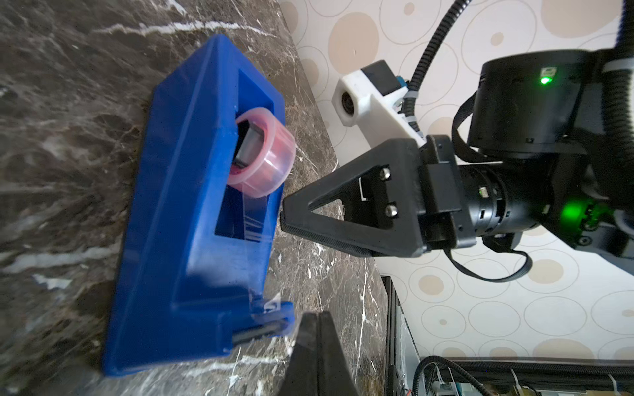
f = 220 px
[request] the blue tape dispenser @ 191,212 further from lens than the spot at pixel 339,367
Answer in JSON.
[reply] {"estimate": true}
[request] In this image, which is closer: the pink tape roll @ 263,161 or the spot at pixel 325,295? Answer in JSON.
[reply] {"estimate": "pink tape roll @ 263,161"}
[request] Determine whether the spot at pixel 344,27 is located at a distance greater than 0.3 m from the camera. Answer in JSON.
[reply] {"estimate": true}
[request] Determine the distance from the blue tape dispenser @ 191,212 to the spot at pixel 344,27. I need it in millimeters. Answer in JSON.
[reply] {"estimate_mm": 505}
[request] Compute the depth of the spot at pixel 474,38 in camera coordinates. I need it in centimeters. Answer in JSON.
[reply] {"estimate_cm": 39.4}
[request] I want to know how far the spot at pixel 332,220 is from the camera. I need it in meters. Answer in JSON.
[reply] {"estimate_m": 0.133}
